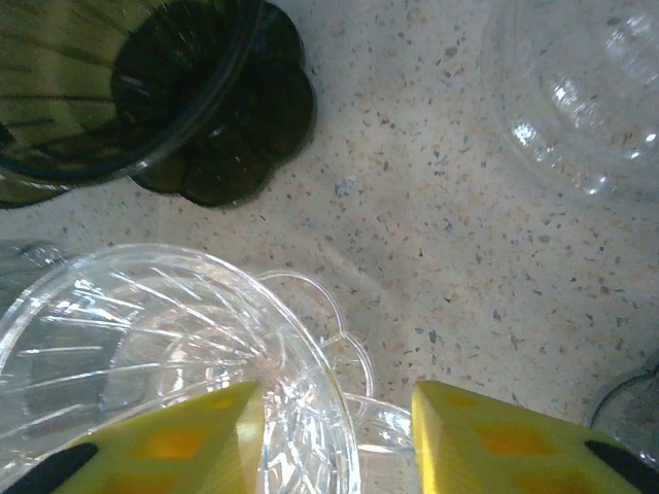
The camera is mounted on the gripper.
The surface at column 388, row 34 has a depth from the camera of 17.2 centimeters.
The vector from the surface at column 574, row 19 to the surface at column 206, row 378 has a length of 20.7 centimeters.
Seen from the camera, the surface at column 368, row 408 lies at a depth of 16.8 centimeters.
The surface at column 574, row 19 lies at roughly 15.8 centimeters from the camera.
